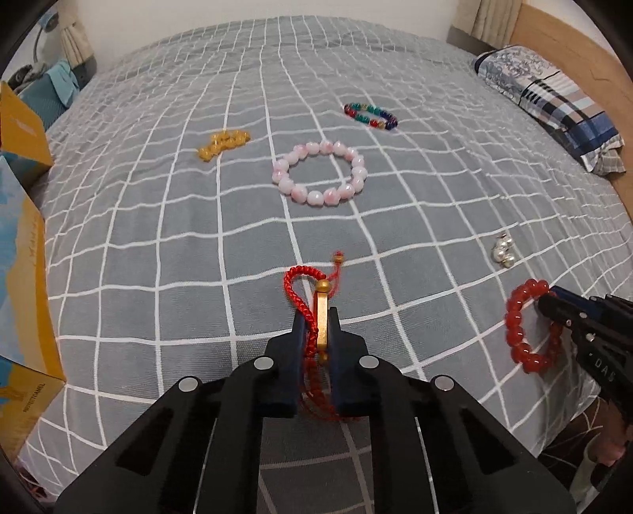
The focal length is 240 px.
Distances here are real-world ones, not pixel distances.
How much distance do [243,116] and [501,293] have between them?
1.022 ft

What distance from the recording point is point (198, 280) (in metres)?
0.14

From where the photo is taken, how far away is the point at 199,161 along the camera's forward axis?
194 millimetres

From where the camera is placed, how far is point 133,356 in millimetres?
107

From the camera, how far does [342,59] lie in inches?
18.19

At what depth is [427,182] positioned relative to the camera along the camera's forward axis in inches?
7.67

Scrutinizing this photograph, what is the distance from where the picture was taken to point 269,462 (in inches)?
3.49

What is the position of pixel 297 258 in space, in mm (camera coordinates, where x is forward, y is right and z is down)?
(149, -11, -1)

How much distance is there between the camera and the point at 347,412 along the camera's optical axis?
0.212 ft

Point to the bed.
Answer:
(396,222)

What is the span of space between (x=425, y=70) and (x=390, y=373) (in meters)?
0.79

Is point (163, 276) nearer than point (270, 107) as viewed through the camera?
Yes

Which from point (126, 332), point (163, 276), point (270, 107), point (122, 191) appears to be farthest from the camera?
point (270, 107)

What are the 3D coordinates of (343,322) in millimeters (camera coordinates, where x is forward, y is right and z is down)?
(131, 16, 34)

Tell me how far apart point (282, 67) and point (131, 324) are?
1.713ft

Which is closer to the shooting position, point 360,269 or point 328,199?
point 360,269

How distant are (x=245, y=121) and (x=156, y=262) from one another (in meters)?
0.18

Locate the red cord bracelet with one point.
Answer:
(313, 312)

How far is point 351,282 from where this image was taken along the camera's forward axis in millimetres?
143
